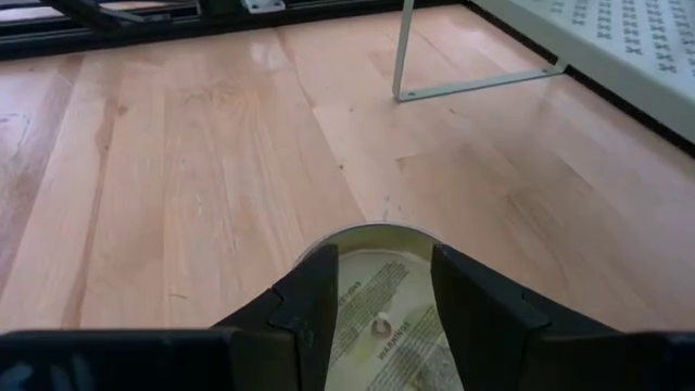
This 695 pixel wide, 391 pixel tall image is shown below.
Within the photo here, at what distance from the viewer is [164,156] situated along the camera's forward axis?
301 mm

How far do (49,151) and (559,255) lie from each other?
416 mm

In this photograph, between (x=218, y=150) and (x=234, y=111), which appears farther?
(x=234, y=111)

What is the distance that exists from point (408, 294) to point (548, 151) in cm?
23.8

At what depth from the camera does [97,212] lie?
0.848ft

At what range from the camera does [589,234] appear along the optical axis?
0.25 meters

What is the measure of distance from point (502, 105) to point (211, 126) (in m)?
0.29

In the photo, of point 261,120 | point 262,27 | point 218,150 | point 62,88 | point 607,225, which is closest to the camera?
point 607,225

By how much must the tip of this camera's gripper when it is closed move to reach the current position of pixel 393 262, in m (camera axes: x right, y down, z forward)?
(0.008, 0.009, 0.041)

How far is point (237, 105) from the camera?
0.35 meters

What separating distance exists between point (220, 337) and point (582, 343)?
0.149ft

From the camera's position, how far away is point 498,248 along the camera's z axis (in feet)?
0.78

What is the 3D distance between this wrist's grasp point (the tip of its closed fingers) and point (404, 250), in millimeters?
43

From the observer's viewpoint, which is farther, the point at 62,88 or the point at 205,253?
the point at 62,88

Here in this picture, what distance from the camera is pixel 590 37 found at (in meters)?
0.15

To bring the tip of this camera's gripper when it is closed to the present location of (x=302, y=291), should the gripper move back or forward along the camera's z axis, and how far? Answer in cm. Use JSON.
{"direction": "back", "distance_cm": 3.6}

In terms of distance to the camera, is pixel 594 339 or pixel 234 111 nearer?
pixel 594 339

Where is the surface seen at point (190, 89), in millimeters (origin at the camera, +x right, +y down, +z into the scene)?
(-169, -116, 374)

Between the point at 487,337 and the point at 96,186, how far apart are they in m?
0.31

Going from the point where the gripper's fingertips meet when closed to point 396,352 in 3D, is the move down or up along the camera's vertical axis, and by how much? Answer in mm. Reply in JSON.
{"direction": "down", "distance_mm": 37}

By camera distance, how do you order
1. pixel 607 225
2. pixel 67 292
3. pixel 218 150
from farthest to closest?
1. pixel 218 150
2. pixel 607 225
3. pixel 67 292

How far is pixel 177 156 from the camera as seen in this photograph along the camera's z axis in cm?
30.1

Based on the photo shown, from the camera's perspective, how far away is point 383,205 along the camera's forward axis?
264mm

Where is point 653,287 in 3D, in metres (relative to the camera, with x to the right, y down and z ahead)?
(0.191, 0.056, 0.219)

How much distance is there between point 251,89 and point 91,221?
7.74 inches

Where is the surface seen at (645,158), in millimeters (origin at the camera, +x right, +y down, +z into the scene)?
(257, -35, 303)

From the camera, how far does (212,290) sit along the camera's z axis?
0.712 feet
